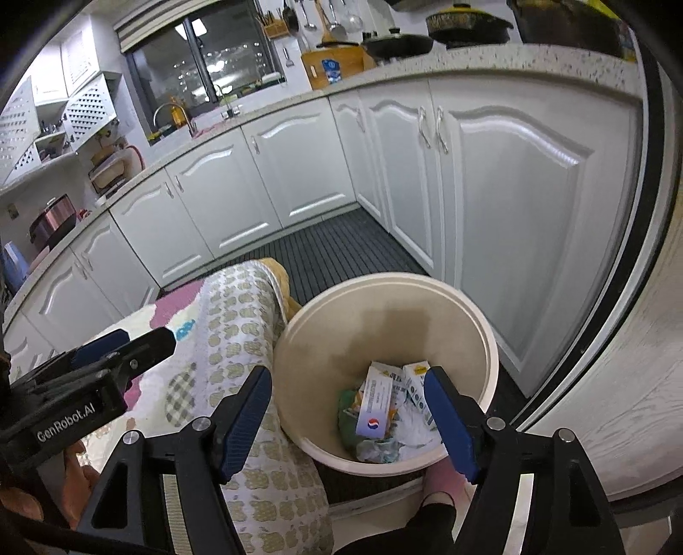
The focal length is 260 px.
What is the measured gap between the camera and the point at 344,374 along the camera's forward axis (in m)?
0.46

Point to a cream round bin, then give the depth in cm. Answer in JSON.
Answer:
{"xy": [490, 363], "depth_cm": 23.8}

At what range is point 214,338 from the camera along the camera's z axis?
0.27 meters

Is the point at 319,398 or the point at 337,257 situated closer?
the point at 319,398

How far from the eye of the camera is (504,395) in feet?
1.84

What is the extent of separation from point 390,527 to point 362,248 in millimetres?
1098

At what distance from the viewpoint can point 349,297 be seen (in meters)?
0.38

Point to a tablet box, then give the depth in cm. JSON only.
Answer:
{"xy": [376, 405], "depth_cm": 40.9}

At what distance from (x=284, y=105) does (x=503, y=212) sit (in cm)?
117.4

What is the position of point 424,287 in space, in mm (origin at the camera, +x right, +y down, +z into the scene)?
(110, -21, 349)

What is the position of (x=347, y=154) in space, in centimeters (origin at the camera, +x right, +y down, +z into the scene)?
(1.9, -79.2, 124.4)

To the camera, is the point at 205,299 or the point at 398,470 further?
the point at 205,299

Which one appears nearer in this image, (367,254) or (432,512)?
(432,512)

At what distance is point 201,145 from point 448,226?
4.017 feet

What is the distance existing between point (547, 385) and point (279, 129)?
143.5 centimetres

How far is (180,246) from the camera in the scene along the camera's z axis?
4.363ft

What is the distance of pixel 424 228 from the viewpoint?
2.627ft

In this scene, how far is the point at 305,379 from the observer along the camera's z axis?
37.2 cm

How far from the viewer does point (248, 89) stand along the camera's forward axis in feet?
4.26

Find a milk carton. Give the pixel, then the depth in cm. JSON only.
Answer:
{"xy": [416, 384], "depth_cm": 41.0}
